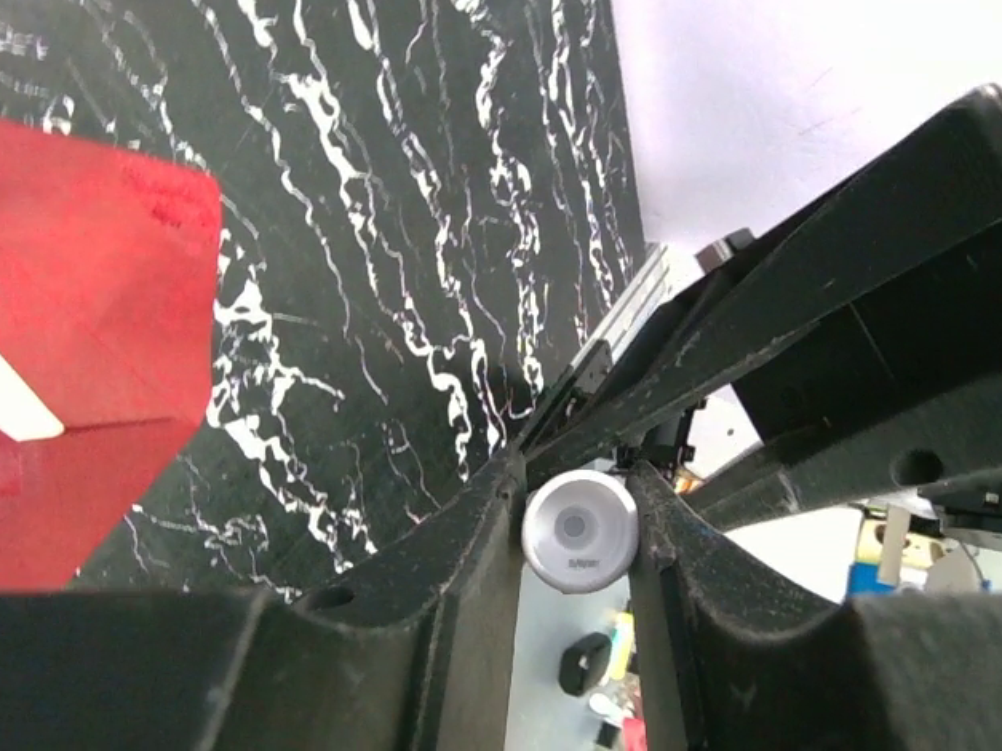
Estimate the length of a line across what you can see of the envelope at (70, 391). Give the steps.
Real size ≈ 17.9 cm
Edge pixels: (70, 139), (70, 577)
Apparent size = 577 − 139 = 438 px
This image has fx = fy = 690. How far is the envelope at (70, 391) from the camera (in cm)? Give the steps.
Distance = focal length × real size ÷ apparent size = 690 × 17.9 ÷ 438 = 28.2 cm
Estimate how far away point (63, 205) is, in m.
0.268
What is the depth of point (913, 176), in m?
0.129
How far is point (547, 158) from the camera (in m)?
0.599
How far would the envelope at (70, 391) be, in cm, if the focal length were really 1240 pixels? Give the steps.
Distance = focal length × real size ÷ apparent size = 1240 × 17.9 ÷ 438 = 50.7 cm
